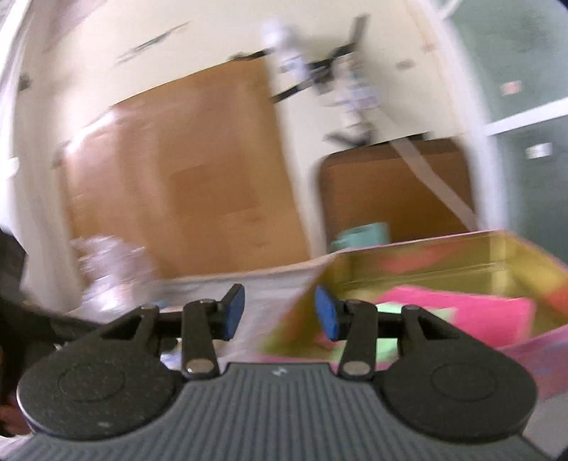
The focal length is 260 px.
> The spot at pixel 454,251 and the spot at pixel 203,58: which of them is farther from the lens?
spot at pixel 203,58
> What's the distance to the large brown board at 184,184 from the camera position? Measure in inches.
22.6
> Determine the distance from the spot at pixel 199,333 to the large brown board at 184,184. Measure in inches.
21.7
> How far is the spot at pixel 262,60 to the spot at pixel 456,251? Measure in inches.
21.9
> Kindly provide the distance between the spot at pixel 495,162 and the spot at pixel 203,58. Measure in inches.
27.9
> Work out how far the spot at pixel 456,251 is from the camera's viewpoint. Measure in inches.
14.0
> what is distance of the spot at pixel 495,162 to the camera
Measure in inches.
15.1
